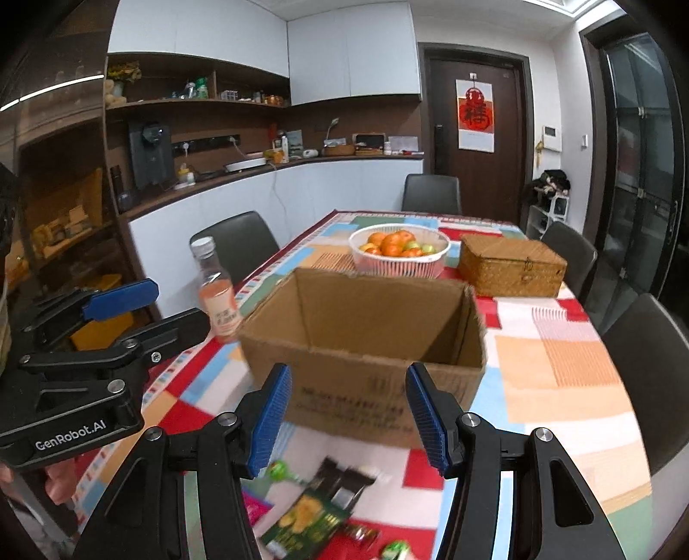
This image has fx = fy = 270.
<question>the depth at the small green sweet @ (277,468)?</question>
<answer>Roughly 24 cm from the viewpoint.</answer>
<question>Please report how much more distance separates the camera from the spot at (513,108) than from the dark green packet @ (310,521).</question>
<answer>137 cm.</answer>
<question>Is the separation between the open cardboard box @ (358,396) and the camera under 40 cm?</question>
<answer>yes</answer>
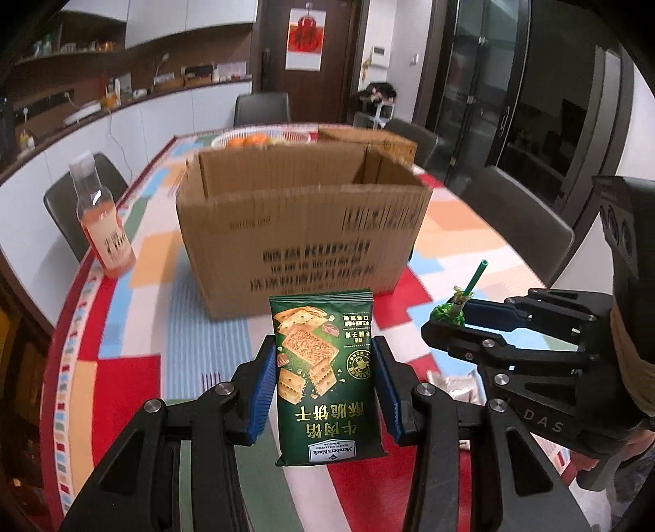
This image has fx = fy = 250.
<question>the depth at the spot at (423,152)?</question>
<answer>Roughly 74 cm from the viewpoint.</answer>
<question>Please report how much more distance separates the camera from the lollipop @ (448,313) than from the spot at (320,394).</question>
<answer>5 cm.</answer>
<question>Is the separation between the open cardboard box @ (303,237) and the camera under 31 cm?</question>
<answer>yes</answer>
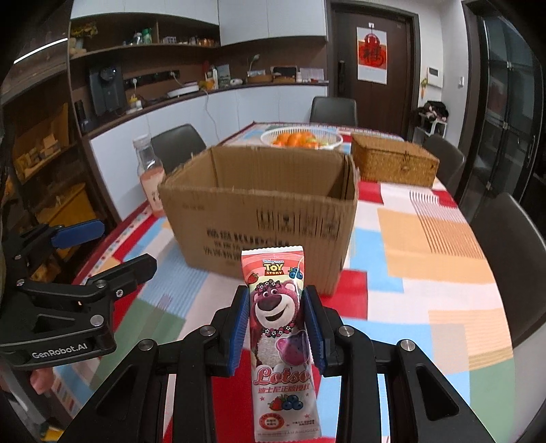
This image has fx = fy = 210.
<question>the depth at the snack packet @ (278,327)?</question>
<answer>Roughly 10 cm from the viewpoint.</answer>
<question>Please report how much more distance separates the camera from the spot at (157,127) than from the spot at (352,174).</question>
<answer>76 cm.</answer>
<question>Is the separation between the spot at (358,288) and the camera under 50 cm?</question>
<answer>yes</answer>
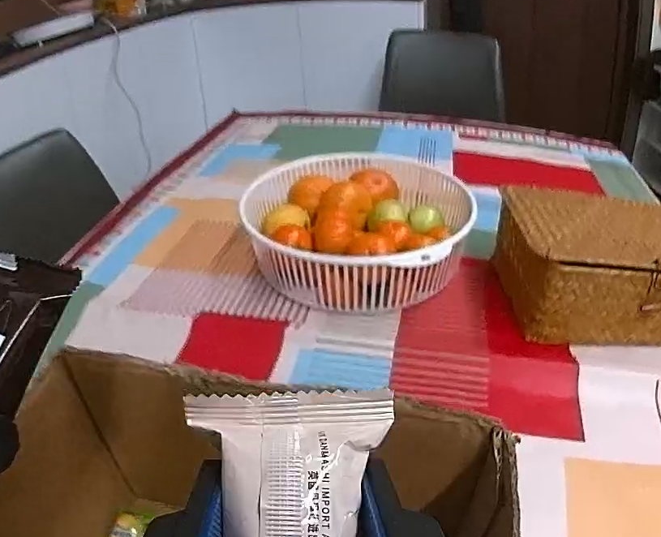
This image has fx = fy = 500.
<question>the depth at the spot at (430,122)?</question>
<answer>Roughly 101 cm from the viewpoint.</answer>
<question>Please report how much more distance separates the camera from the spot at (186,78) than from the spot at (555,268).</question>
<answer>139 cm.</answer>
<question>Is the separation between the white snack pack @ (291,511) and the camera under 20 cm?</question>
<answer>yes</answer>
